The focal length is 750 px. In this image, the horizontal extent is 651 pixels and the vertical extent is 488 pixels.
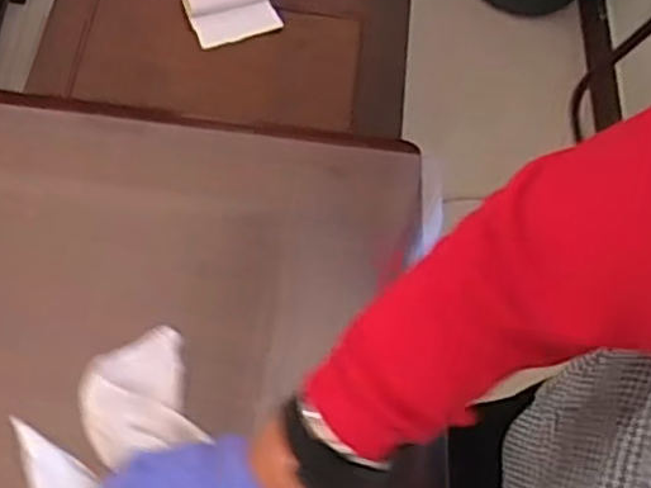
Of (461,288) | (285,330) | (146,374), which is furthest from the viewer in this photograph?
(285,330)

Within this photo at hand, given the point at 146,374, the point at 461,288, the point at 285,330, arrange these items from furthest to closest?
the point at 285,330
the point at 146,374
the point at 461,288

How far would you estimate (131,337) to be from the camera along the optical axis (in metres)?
0.626

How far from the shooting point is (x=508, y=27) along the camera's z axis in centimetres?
188.8

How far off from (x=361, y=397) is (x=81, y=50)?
528 mm

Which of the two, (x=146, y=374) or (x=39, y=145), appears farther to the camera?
(x=39, y=145)

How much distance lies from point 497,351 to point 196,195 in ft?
1.055

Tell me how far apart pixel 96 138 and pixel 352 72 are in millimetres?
332

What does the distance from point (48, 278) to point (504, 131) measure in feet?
5.371

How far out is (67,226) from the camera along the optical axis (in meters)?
0.642

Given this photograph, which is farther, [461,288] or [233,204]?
[233,204]

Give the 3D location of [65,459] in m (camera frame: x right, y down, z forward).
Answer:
(-0.193, 0.161, 0.539)

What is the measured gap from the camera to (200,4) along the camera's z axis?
84.6 cm

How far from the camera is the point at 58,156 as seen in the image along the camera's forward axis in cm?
66.0

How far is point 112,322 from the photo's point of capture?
0.630 m

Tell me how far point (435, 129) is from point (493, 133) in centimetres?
14.4

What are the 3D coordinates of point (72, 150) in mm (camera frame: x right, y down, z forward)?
(-233, -87, 664)

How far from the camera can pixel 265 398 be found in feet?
2.053

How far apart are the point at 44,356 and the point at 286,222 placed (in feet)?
0.785

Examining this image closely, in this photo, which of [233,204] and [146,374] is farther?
[233,204]

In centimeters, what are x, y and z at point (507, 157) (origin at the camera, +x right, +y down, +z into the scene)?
(45.3, -22.9, 212.4)

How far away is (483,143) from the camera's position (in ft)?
6.898

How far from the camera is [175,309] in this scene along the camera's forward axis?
643mm
